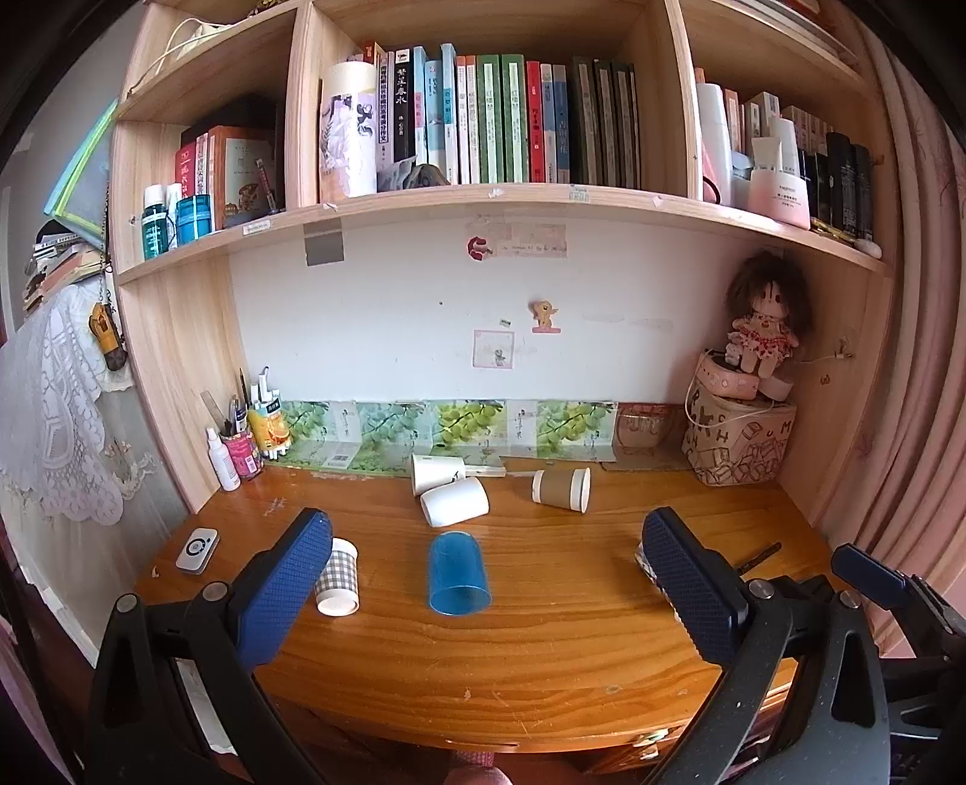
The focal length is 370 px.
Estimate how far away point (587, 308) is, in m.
0.602
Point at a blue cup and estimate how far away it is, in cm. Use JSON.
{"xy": [457, 576], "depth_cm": 38.6}
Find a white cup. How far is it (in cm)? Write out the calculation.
Pixel: (454, 502)
Edge pixels: (423, 512), (485, 493)
Apparent size = sqrt((485 - 423)^2 + (512 - 493)^2) = 65 px
True size: about 9.4 cm
Distance = focal length * true size / apparent size = 370 * 9.4 / 65 = 53.5 cm
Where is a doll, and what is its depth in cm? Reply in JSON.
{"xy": [770, 306], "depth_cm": 47.1}
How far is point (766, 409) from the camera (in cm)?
50.2
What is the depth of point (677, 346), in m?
0.615
